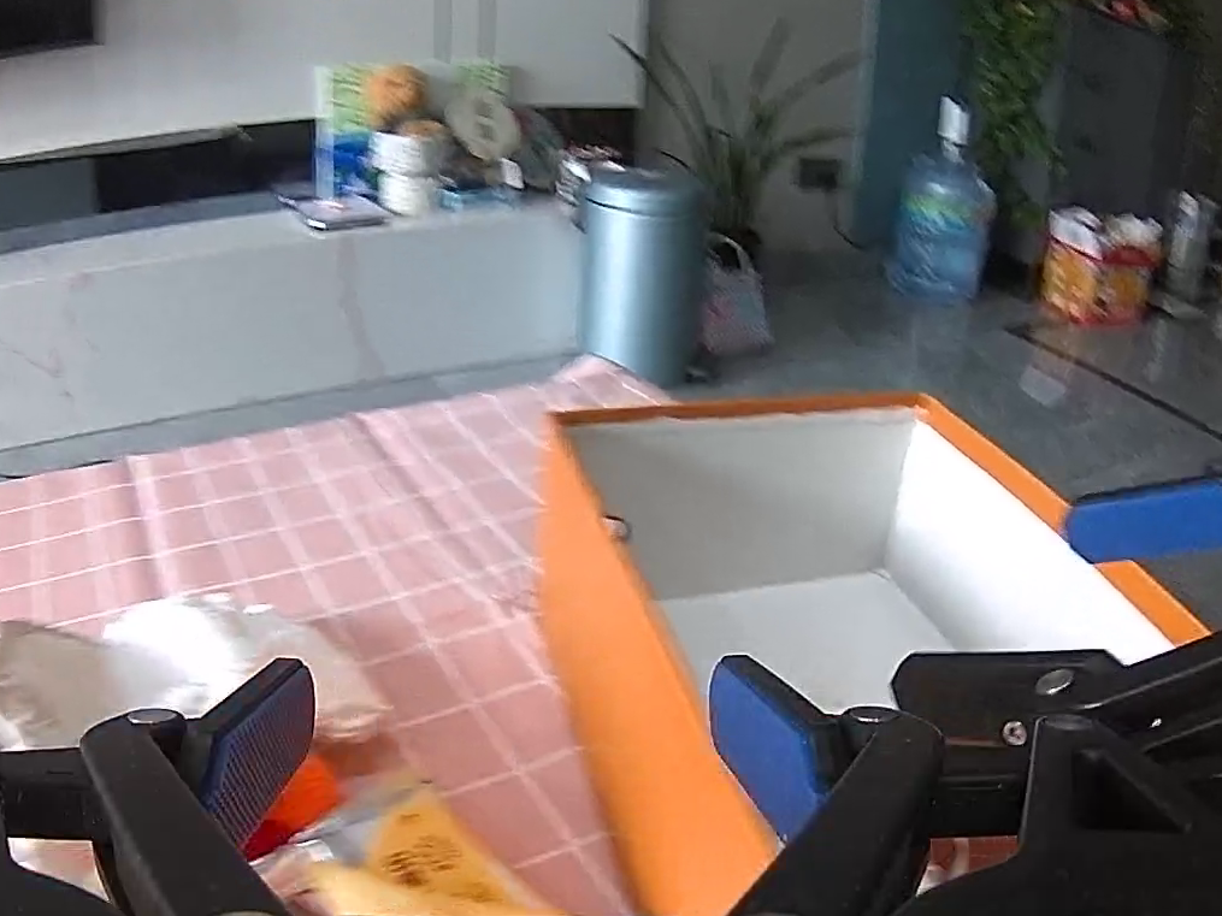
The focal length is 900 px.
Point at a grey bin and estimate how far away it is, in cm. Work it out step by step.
Position in the image: (643, 219)
Endpoints: (584, 275), (703, 275)
Apparent size = 703 - 584 = 119 px
True size: about 22.4 cm
Distance = focal length * true size / apparent size = 900 * 22.4 / 119 = 169.4 cm
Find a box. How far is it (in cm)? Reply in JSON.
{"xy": [824, 539], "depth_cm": 46.6}
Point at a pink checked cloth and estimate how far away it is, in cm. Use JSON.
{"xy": [389, 522], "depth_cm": 52.2}
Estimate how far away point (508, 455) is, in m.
0.600
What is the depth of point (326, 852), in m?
0.265
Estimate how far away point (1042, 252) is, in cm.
234.3
